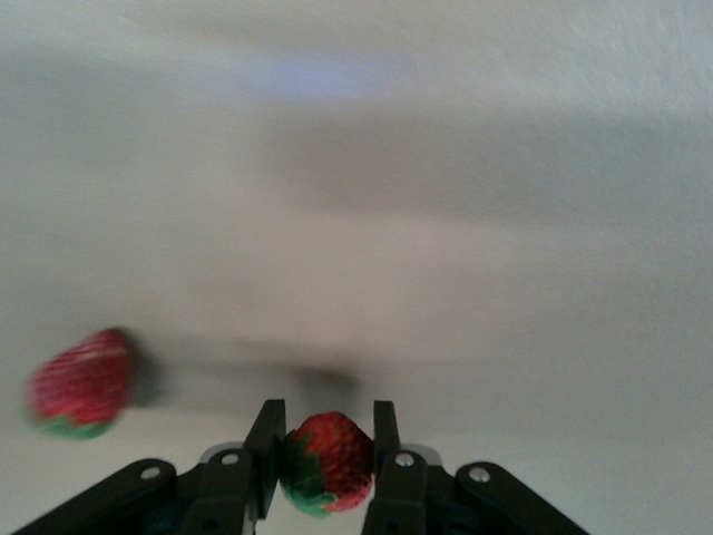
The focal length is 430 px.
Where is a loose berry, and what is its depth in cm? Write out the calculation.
Position in the image: (79, 382)
Opposite edges: (65, 351), (109, 426)
Size in pixels = sqrt((109 - 65)**2 + (426 - 351)**2) = 87 px
True size ~ 3.0 cm
Depth = focal length * true size / size in pixels = 430 * 3.0 / 87 = 14.8 cm
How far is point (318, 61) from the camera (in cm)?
12.2
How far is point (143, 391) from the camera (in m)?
0.170
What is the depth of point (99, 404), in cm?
14.4
